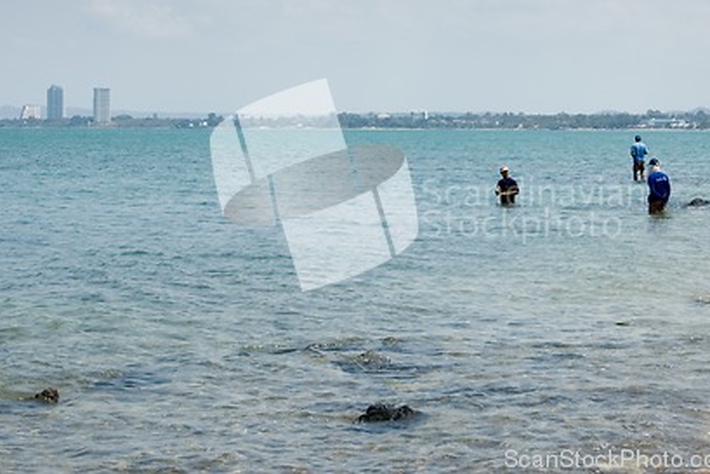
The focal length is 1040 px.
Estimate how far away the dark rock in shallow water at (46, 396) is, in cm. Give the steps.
Endpoints: (33, 395), (59, 398)
Actual size ~ 35.1 cm
Size in pixels = sqrt((59 - 33)**2 + (398 - 395)**2) = 26 px
Distance = focal length * actual size / size in pixels = 1040 * 35.1 / 26 = 1404.0 cm
